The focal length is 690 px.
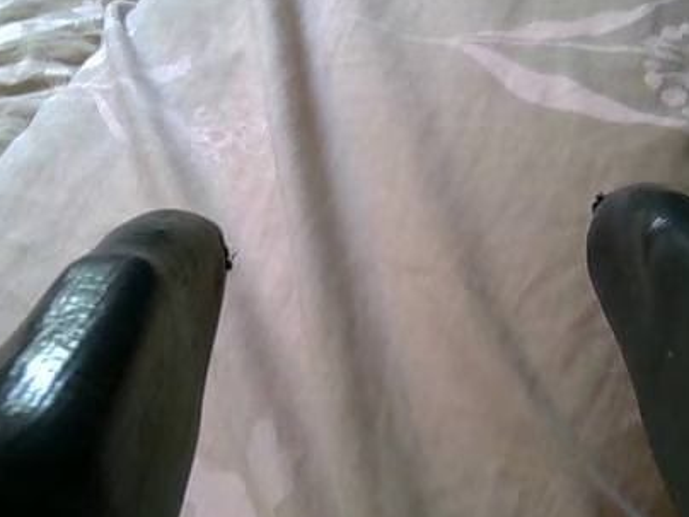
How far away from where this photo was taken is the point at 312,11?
12.76 inches

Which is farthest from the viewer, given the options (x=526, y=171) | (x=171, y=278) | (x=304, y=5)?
(x=304, y=5)

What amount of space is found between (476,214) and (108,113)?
18.2 cm

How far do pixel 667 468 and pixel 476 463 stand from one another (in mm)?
110

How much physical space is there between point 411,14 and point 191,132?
0.349ft

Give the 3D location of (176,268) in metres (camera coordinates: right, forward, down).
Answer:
(-0.019, 0.080, 0.001)

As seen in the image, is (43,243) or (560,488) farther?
(43,243)

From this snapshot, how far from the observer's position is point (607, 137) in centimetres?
23.5

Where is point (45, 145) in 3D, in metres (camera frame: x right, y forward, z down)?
(-0.133, 0.323, -0.049)

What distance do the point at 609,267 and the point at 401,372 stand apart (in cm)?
11.8

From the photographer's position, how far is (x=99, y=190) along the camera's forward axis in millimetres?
293

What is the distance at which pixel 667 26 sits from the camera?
259 mm

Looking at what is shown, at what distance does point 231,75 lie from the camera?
313mm

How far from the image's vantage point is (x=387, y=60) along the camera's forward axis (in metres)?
0.289

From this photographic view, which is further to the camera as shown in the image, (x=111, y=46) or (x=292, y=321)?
(x=111, y=46)

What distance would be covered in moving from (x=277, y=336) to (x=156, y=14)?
213 millimetres

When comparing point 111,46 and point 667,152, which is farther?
point 111,46

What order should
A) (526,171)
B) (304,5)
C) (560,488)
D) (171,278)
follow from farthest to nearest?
(304,5), (526,171), (560,488), (171,278)

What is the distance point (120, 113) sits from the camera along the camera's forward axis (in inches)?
12.58

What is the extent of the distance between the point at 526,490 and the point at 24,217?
0.230 m

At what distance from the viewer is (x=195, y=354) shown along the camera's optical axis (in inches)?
3.44

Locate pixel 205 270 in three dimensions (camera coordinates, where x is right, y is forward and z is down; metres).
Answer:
(-0.018, 0.093, 0.002)

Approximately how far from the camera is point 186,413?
8.2 cm
